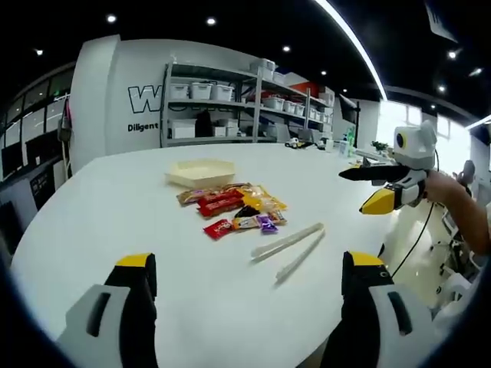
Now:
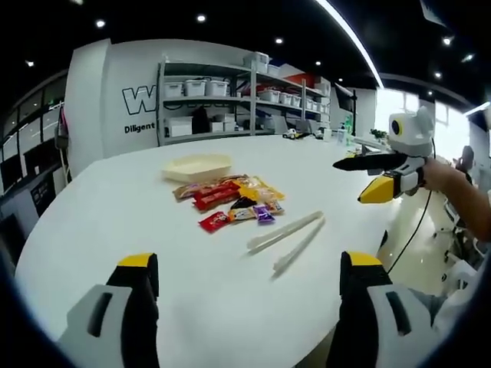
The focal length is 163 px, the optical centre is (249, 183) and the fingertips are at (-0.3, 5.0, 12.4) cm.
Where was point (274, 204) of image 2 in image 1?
[277, 214]
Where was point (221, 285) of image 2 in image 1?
[224, 291]
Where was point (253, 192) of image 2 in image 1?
[257, 201]
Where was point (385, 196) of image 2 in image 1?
[385, 209]
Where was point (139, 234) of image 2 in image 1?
[141, 236]
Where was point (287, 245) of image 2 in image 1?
[289, 254]
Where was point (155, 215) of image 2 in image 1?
[158, 218]
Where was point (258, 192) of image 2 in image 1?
[262, 202]
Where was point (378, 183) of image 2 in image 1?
[380, 196]
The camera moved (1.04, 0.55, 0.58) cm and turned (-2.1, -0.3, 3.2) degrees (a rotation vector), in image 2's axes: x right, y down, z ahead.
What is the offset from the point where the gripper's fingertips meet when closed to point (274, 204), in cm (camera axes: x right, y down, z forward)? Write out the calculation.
In image 1: (277, 214)
Lens distortion: small
Corrected for the turn = (277, 214) rotated by (2.1, 0.3, -3.2) degrees = (279, 206)
Parallax in x = 279 - 274 = 5 px, too small to triangulate
Depth by eye ≈ 28.4 cm
Right of the camera = (x - centre x) * depth / focal length = (274 - 249) * 28.4 / 163 = 4.4 cm
Down from the camera = (y - centre y) * depth / focal length = (204 - 183) * 28.4 / 163 = 3.7 cm
From the fingertips = (right, down, depth) - fingertips = (4.4, 3.7, 28.4) - (-0.3, 5.0, 12.4) = (4.7, -1.3, 16.0) cm
Between the fingers? no
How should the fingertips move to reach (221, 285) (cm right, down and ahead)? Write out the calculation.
In image 1: (224, 291)
Lens distortion: too large to triangulate
Depth by eye ≈ 14.1 cm
Right of the camera ≈ -2.8 cm
Down from the camera ≈ 10.5 cm
From the fingertips = (right, down, depth) - fingertips = (-2.8, 10.5, 14.1) - (-0.3, 5.0, 12.4) = (-2.5, 5.5, 1.7) cm
Between the fingers? no
